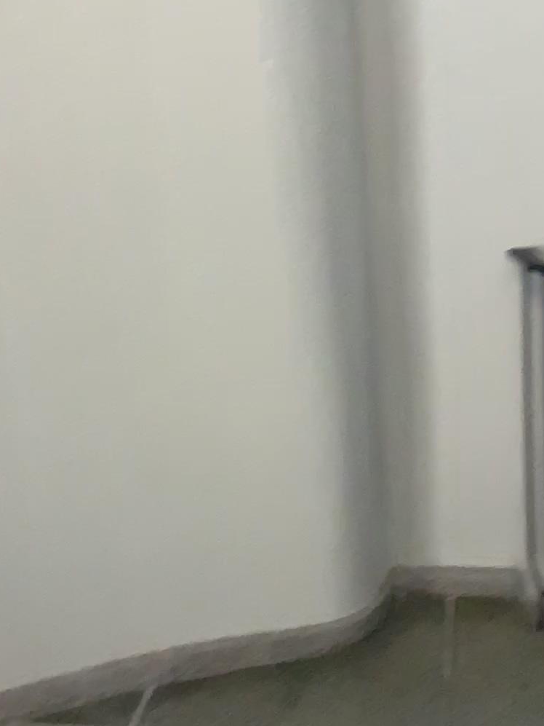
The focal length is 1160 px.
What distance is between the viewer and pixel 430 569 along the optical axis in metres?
3.03

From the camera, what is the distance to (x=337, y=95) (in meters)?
2.53

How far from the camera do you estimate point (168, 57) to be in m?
2.36

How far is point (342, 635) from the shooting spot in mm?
2870

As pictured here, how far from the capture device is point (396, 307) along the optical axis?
2.86 m

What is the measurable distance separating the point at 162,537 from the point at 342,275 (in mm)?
734

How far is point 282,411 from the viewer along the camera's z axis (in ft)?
8.66

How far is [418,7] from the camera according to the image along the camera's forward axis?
8.62 feet

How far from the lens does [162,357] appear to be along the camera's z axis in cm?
254

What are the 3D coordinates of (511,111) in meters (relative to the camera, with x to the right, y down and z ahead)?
(0.54, -0.57, 2.66)

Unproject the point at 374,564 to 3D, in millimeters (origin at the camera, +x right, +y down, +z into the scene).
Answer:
(268, 524, 3034)

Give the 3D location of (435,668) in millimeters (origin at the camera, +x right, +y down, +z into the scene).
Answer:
(382, 716, 2744)

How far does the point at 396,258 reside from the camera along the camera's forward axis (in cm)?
282

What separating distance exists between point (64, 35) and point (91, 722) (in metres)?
1.50
